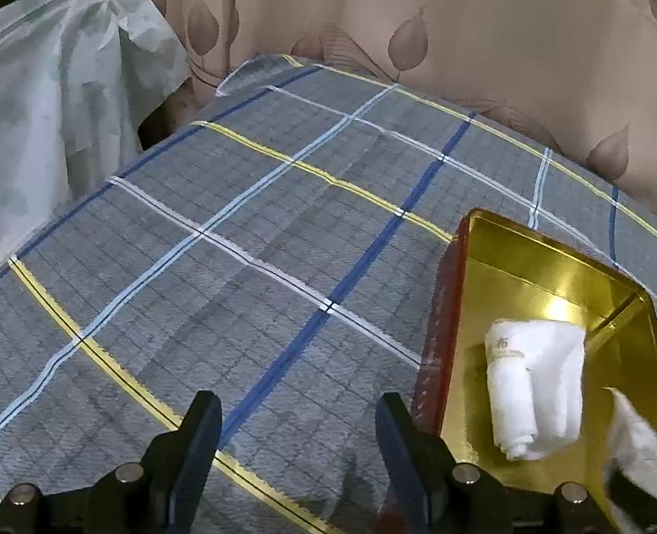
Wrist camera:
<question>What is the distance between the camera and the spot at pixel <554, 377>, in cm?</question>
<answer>17.5 centimetres</answer>
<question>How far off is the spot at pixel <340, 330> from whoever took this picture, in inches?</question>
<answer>8.6 inches</answer>
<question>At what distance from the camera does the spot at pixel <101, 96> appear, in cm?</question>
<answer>55.7 centimetres</answer>
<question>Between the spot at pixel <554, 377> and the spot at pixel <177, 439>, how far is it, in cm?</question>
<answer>18.7 centimetres</answer>
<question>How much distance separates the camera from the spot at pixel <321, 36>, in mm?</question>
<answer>473 millimetres</answer>
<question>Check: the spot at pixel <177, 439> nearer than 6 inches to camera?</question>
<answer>yes</answer>
